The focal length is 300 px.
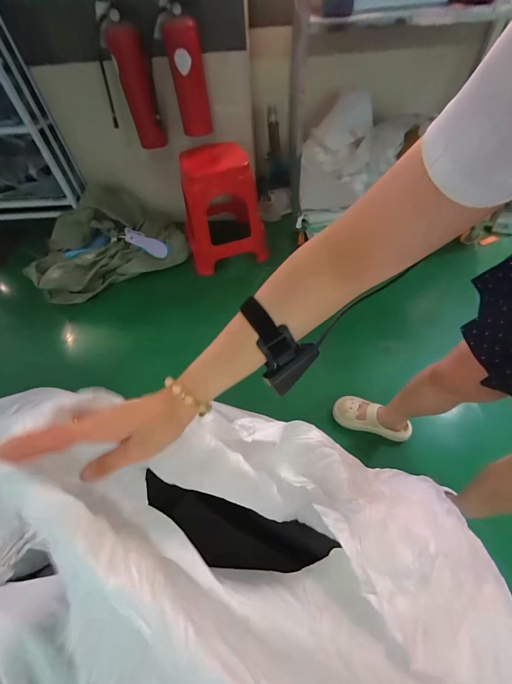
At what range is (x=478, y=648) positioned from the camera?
254mm

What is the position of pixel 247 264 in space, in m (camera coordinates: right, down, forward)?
(-0.043, -0.397, 1.534)

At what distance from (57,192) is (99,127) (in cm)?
41.0

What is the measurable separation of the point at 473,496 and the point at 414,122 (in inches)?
63.94

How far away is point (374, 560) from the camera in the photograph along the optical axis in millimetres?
398

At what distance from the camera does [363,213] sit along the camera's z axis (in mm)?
280

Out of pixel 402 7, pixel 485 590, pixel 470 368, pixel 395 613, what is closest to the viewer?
pixel 485 590

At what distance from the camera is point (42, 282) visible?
4.360 feet

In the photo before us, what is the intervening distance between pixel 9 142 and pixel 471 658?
7.413 feet

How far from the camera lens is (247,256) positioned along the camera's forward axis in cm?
150.8

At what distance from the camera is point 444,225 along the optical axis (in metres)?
0.266

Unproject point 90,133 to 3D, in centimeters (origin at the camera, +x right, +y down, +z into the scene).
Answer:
(-74.0, -93.4, 133.7)

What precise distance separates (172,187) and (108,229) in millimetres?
442

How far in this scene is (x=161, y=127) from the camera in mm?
1309

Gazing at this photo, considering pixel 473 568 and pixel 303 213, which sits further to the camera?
pixel 303 213

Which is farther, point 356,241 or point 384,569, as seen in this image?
point 384,569

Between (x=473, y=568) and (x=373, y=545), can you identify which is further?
(x=373, y=545)

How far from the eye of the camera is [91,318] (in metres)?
1.450

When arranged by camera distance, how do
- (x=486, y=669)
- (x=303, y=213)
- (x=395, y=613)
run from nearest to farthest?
(x=486, y=669) < (x=395, y=613) < (x=303, y=213)

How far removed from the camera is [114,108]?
1.252 m

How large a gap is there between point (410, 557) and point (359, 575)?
77mm

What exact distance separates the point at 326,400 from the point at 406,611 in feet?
2.822

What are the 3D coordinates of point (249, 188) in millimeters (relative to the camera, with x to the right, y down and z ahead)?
(-26, -660, 1283)
